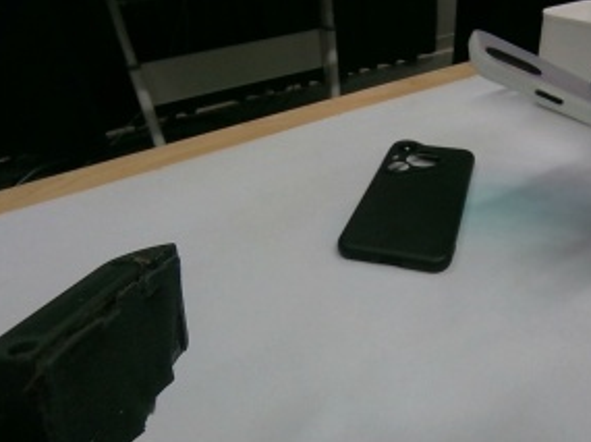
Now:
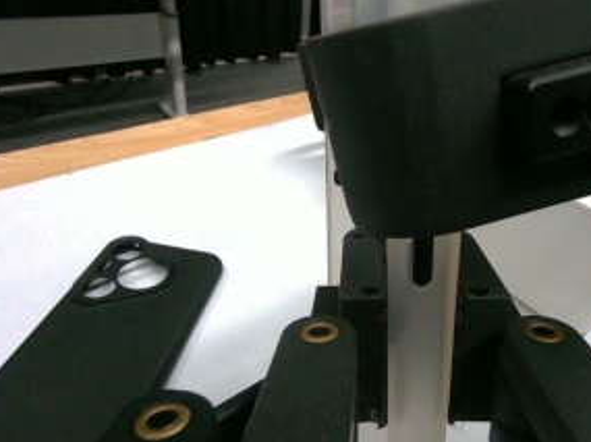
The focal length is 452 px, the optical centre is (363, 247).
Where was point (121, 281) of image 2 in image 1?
[411, 163]
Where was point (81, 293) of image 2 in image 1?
[389, 169]
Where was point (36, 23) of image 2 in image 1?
[230, 50]
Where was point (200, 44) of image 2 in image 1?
[347, 55]
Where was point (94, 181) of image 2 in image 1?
[357, 118]
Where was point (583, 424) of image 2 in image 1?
on the gripper
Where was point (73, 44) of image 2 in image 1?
[255, 64]
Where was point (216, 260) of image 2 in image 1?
[469, 154]
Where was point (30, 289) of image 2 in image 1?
[348, 173]
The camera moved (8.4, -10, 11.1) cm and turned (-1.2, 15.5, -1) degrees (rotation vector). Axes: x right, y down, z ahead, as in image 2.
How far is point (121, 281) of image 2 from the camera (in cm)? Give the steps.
In image 1: (411, 163)
Lens distortion: small
With the camera's turn undone = (411, 163) rotated by (1.2, -15.5, 1) degrees = (289, 152)
Disparity in x = 289 - 121 = 168 px
Pixels from centre = 289 - 363 = -74 px
Depth = (focal length * move right - pixels from centre * move ahead) / disparity = (452 * 8.4 - (-74) * 11.1) / 168 = (3796.8 - (-821.4)) / 168 = 4618.2 / 168 = 27.5 cm
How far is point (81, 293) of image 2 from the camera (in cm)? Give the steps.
In image 1: (389, 169)
Lens distortion: small
With the camera's turn undone = (389, 169) rotated by (1.2, -15.5, 1) degrees = (267, 157)
Disparity in x = 267 - 81 = 186 px
Pixels from centre = 267 - 363 = -96 px
Depth = (focal length * move right - pixels from centre * move ahead) / disparity = (452 * 8.4 - (-96) * 11.1) / 186 = (3796.8 - (-1065.6)) / 186 = 4862.4 / 186 = 26.1 cm
